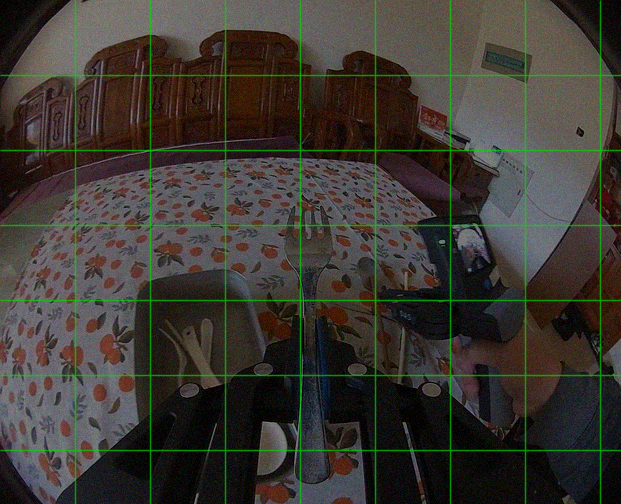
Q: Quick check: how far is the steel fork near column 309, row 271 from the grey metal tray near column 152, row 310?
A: 0.194 metres
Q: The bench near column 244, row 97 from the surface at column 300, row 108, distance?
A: 0.313 metres
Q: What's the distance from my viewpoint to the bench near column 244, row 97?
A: 0.975 metres
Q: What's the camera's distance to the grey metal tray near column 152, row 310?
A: 0.215 metres
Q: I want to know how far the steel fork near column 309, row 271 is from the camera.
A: 0.138 metres
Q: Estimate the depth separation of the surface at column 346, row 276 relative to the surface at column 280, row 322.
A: 0.073 metres
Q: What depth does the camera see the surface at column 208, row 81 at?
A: 0.857 metres
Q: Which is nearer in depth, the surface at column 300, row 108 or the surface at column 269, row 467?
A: the surface at column 269, row 467
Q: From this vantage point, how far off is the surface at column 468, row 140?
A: 1.406 metres
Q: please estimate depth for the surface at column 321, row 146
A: 0.980 metres
